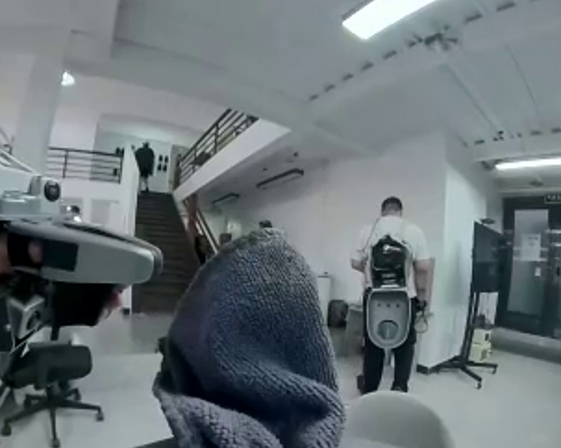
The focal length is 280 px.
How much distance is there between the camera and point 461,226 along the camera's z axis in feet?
10.91

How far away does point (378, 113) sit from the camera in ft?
10.53

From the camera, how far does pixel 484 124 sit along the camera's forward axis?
306.3 cm

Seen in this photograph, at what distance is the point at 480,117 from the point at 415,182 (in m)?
1.10

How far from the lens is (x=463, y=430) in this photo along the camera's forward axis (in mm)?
1586

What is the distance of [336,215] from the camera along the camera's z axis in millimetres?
4466

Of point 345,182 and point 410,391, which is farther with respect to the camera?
point 345,182

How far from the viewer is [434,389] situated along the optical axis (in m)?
2.37

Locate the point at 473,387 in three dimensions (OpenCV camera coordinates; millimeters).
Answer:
(2136, 1662, 2371)

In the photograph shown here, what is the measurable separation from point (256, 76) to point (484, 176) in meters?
3.69

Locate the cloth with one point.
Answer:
[256,369]

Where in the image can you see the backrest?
(408, 424)

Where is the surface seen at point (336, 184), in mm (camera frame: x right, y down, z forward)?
(892, -653, 4575)

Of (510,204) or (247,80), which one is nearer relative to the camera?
(247,80)

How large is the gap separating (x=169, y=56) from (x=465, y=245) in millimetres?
3977

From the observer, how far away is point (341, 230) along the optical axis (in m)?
4.31

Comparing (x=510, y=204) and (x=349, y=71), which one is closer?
(x=349, y=71)

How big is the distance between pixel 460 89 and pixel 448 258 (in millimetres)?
1845

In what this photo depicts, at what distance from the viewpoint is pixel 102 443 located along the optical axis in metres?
1.20
